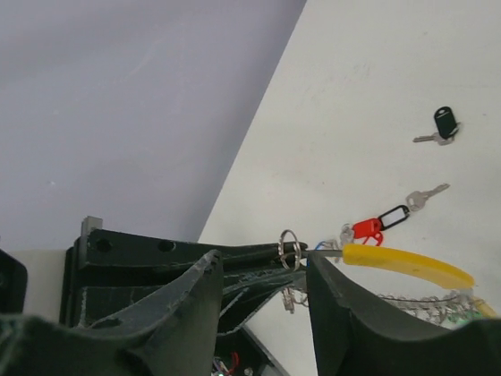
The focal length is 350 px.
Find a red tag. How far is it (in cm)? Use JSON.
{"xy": [365, 228], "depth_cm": 46.6}
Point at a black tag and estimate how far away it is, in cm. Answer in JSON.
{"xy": [446, 124], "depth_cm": 42.3}
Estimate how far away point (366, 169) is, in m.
0.50
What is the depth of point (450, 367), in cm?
3.9
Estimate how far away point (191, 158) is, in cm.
79.8
